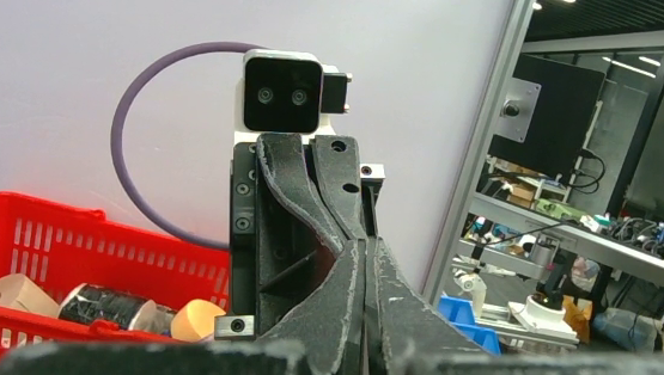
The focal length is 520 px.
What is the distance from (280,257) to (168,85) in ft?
2.125

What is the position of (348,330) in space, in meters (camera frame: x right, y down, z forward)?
(0.003, 0.023, 0.084)

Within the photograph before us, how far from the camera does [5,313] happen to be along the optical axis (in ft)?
1.760

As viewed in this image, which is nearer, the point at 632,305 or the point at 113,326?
the point at 113,326

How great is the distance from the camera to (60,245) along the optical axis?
0.837 m

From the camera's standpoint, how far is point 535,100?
0.952 meters

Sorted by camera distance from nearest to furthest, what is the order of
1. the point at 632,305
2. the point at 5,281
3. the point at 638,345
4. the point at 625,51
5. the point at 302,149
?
the point at 302,149 → the point at 5,281 → the point at 638,345 → the point at 632,305 → the point at 625,51

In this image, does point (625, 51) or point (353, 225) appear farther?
point (625, 51)

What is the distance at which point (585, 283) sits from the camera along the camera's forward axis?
12.487 feet

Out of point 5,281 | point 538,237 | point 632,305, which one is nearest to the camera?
point 5,281

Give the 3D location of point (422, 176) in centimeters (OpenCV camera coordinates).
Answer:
(15.6, -2.0, 87.0)

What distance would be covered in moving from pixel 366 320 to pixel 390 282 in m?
0.017

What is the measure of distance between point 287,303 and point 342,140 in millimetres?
86

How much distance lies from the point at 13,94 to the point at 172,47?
0.242 meters

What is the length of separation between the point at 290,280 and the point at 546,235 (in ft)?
2.790

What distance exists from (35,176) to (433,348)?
88.6 cm

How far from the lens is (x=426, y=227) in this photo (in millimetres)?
890

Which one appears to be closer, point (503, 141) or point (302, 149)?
point (302, 149)

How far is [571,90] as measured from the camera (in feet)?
3.003

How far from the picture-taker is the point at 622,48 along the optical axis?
513.8cm

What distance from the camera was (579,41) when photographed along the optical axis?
5.628 m

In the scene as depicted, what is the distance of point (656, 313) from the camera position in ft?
12.191

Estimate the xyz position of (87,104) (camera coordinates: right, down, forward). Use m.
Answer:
(-0.366, -0.126, 0.808)
